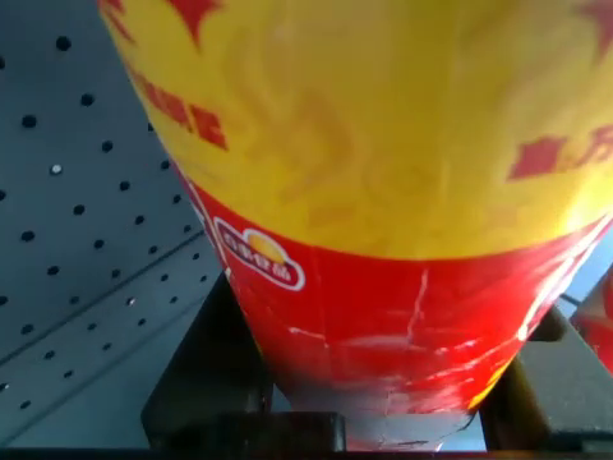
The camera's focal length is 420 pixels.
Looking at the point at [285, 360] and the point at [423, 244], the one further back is the point at [285, 360].
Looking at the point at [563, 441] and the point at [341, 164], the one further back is the point at [563, 441].
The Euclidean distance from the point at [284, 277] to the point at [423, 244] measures 1.9 centimetres.
